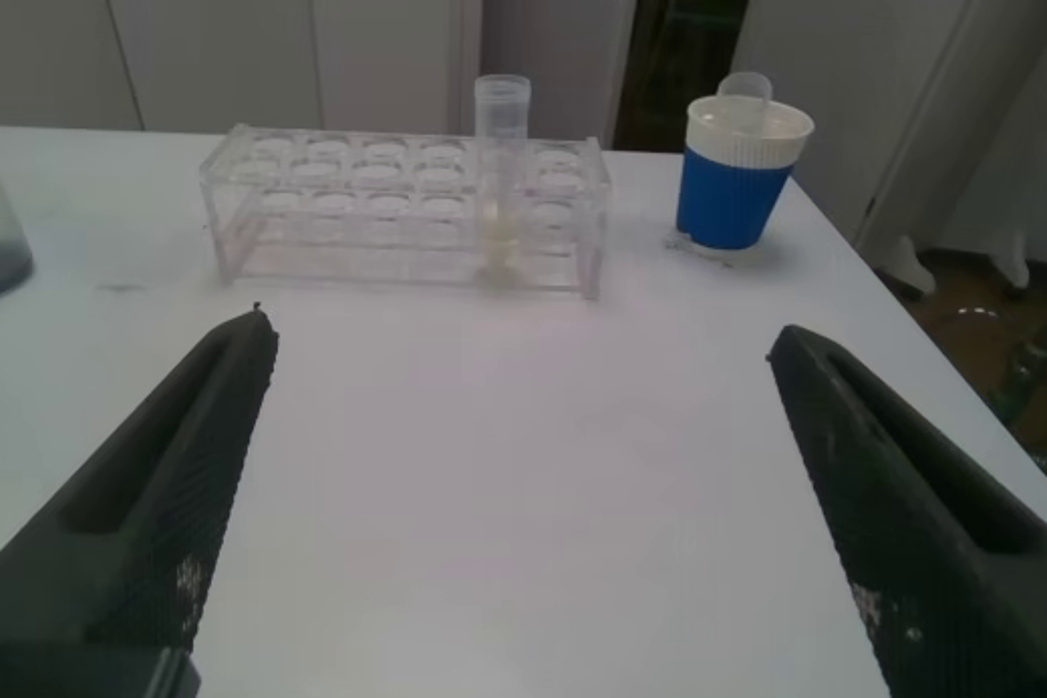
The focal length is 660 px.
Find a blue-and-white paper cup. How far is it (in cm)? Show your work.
Position in the image: (748, 131)
Edge pixels: (735, 249), (753, 97)
Size in pixels = sqrt((753 - 735)**2 + (249 - 97)**2) = 153 px
Real size ~ 9.8 cm
Distance = focal length * real size / size in pixels = 660 * 9.8 / 153 = 42.3 cm
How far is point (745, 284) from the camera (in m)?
0.433
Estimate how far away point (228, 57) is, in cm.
130.6
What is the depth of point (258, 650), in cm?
23.7
